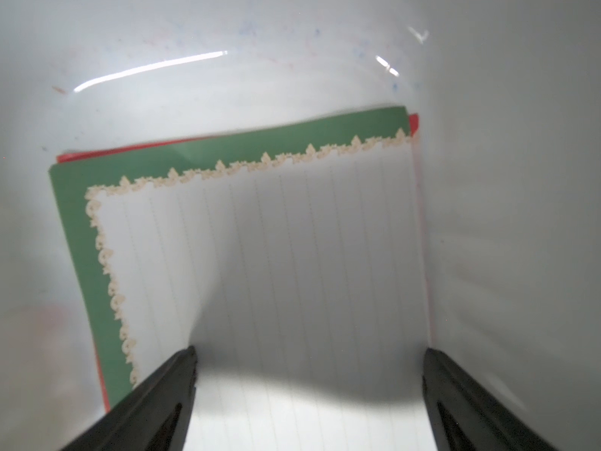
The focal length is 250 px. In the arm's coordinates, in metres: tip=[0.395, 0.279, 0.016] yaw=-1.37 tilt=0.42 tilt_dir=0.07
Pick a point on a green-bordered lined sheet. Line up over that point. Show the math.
Green-bordered lined sheet: at (275, 272)
Spot straight below the gripper: (314, 359)
Error right in the image ~ -0.015 m
Error up in the image ~ 0.032 m
Image right, in the arm's axes = (cos(yaw), sin(yaw)) = (cos(-1.37), sin(-1.37)) = (0.199, -0.980)
Image up, in the arm's axes = (-sin(yaw), cos(yaw)) = (0.980, 0.199)
Move = error right * image right + error up * image up = -0.015 * (0.199, -0.980) + 0.032 * (0.980, 0.199) = (0.028, 0.021) m
Target = tip + move = (0.395, 0.279) + (0.028, 0.021) = (0.423, 0.300) m
Distance to move = sqrt(0.028**2 + 0.021**2) = 0.035 m
Lined up before the move (within 0.02 m)? 0.035 >= 0.02, so no
